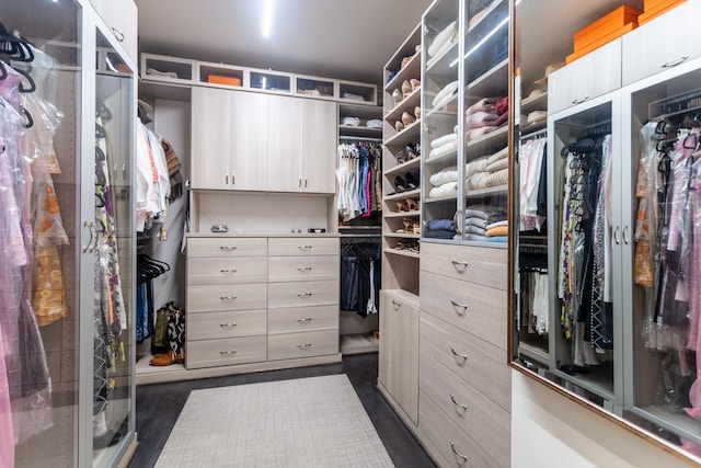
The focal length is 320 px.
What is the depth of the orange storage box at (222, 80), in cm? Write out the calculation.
Edges: (207, 78), (241, 82)
True size ≈ 29.9 cm
Size in the image = √((241 - 207)² + (82 - 78)²) = 34 px
Depth = focal length · true size / size in the image = 320 · 29.9 / 34 = 281.4 cm
